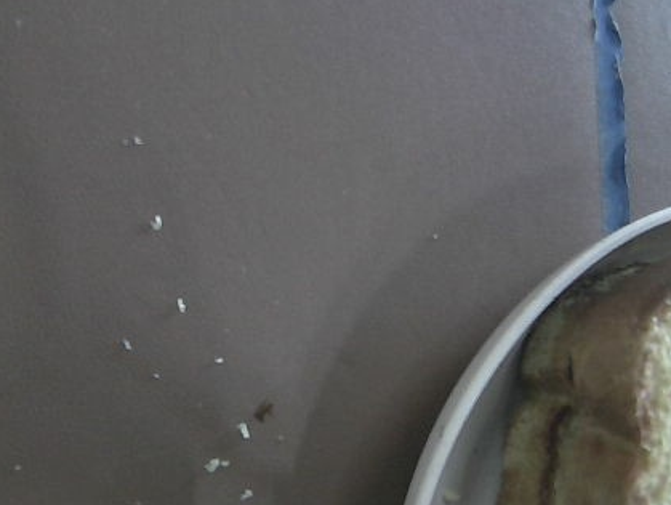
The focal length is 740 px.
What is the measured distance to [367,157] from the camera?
18.3cm

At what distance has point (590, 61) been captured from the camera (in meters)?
0.208

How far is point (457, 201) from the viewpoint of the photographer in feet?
0.635

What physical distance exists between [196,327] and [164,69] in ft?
0.189

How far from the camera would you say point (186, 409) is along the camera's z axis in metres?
0.170

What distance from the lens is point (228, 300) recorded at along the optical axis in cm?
17.2

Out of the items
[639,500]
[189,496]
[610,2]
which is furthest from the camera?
[610,2]

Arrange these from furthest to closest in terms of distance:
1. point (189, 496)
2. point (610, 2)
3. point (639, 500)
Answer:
point (610, 2), point (189, 496), point (639, 500)

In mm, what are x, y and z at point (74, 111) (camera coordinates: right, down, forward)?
(-55, -29, 157)

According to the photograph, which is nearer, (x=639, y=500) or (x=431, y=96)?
(x=639, y=500)

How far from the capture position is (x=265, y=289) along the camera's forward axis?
0.575 ft

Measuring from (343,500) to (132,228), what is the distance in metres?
0.085

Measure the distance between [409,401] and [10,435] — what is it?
0.094 metres

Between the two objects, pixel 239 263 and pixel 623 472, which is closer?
pixel 623 472

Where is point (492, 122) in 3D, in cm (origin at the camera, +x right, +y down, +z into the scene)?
(4.1, -3.4, 19.6)

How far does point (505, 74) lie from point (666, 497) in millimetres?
110

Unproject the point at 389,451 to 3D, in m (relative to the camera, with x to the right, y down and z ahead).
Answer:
(0.014, 0.051, 0.191)

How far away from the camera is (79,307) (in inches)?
6.28

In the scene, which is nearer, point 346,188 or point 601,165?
point 346,188

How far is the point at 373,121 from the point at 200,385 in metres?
0.076

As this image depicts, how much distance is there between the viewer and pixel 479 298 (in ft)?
0.651

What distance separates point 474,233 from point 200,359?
78 mm

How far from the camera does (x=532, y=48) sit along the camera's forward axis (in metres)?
0.200
